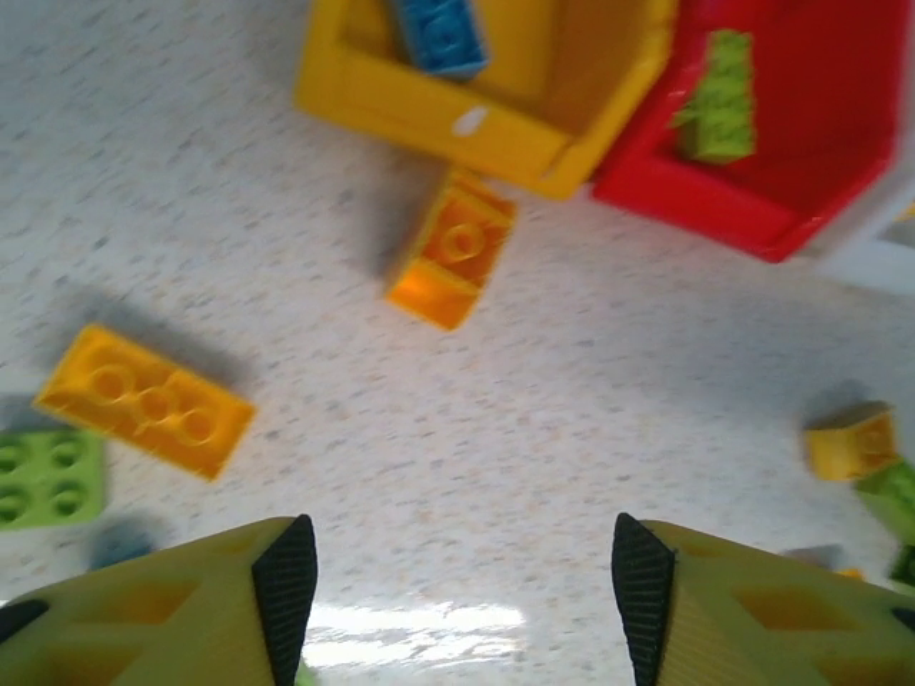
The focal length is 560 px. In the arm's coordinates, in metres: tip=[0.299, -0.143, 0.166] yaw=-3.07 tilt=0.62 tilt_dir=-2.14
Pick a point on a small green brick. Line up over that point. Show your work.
Small green brick: pixel (52, 470)
Where the gripper would land: (323, 428)
Error right in the picture ≈ -0.092 m
Error up in the picture ≈ -0.008 m
Picture right, in the arm's axes = (cos(yaw), sin(yaw)) = (cos(-3.07), sin(-3.07)) = (-0.997, -0.072)
Picture up, in the arm's axes = (-sin(yaw), cos(yaw)) = (0.072, -0.997)
Move = error right × picture right + error up × picture up = -0.092 × (-0.997, -0.072) + (-0.008) × (0.072, -0.997) = (0.091, 0.015) m
New position = tip + move = (0.299, -0.143) + (0.091, 0.015) = (0.390, -0.128) m
Length of the move = √(0.091² + 0.015²) = 0.092 m
Lined up to begin with (within 0.02 m)? 0.092 ≥ 0.02, so no
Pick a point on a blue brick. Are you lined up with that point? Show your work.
Blue brick: pixel (439, 29)
Where the gripper would land: (323, 428)
Error right in the picture ≈ 0.040 m
Error up in the picture ≈ 0.165 m
Picture right, in the arm's axes = (cos(yaw), sin(yaw)) = (cos(-3.07), sin(-3.07)) = (-0.997, -0.072)
Picture up, in the arm's axes = (-sin(yaw), cos(yaw)) = (0.072, -0.997)
Move = error right × picture right + error up × picture up = 0.040 × (-0.997, -0.072) + 0.165 × (0.072, -0.997) = (-0.028, -0.167) m
New position = tip + move = (0.299, -0.143) + (-0.028, -0.167) = (0.271, -0.310) m
Length of the move = √((-0.028)² + (-0.167)²) = 0.169 m
Lined up (within 0.02 m)? 0.169 ≥ 0.02, so no
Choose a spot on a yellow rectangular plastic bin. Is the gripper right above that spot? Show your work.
Yellow rectangular plastic bin: pixel (574, 67)
Where the gripper would land: (323, 428)
Error right in the picture ≈ 0.101 m
Error up in the picture ≈ 0.158 m
Picture right, in the arm's axes = (cos(yaw), sin(yaw)) = (cos(-3.07), sin(-3.07)) = (-0.997, -0.072)
Picture up, in the arm's axes = (-sin(yaw), cos(yaw)) = (0.072, -0.997)
Move = error right × picture right + error up × picture up = 0.101 × (-0.997, -0.072) + 0.158 × (0.072, -0.997) = (-0.089, -0.165) m
New position = tip + move = (0.299, -0.143) + (-0.089, -0.165) = (0.210, -0.308) m
Length of the move = √((-0.089)² + (-0.165)²) = 0.187 m
Lined up (within 0.02 m)? 0.187 ≥ 0.02, so no
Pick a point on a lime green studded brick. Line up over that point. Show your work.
Lime green studded brick: pixel (888, 492)
Where the gripper would land: (323, 428)
Error right in the picture ≈ 0.337 m
Error up in the picture ≈ -0.052 m
Picture right, in the arm's axes = (cos(yaw), sin(yaw)) = (cos(-3.07), sin(-3.07)) = (-0.997, -0.072)
Picture up, in the arm's axes = (-sin(yaw), cos(yaw)) = (0.072, -0.997)
Move = error right × picture right + error up × picture up = 0.337 × (-0.997, -0.072) + (-0.052) × (0.072, -0.997) = (-0.340, 0.028) m
New position = tip + move = (0.299, -0.143) + (-0.340, 0.028) = (-0.041, -0.115) m
Length of the move = √((-0.340)² + 0.028²) = 0.341 m
Lined up to begin with (within 0.02 m)? 0.341 ≥ 0.02, so no
